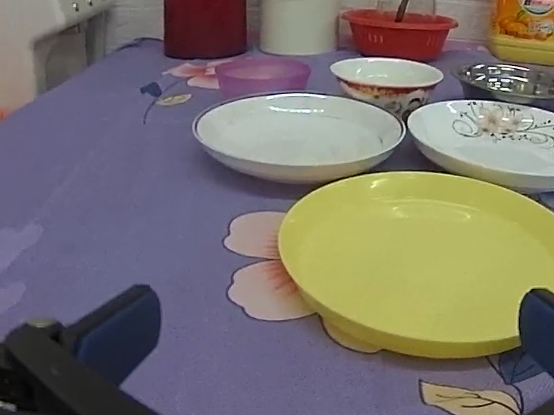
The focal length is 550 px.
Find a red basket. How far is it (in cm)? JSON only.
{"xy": [420, 38], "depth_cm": 81.0}
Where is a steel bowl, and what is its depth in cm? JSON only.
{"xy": [535, 81], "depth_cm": 61.2}
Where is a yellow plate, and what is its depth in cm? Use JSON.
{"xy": [424, 265], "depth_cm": 32.0}
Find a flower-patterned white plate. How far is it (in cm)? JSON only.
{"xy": [523, 148], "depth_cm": 49.7}
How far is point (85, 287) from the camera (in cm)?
28.1
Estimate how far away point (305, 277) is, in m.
0.296
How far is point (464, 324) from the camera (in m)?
0.269
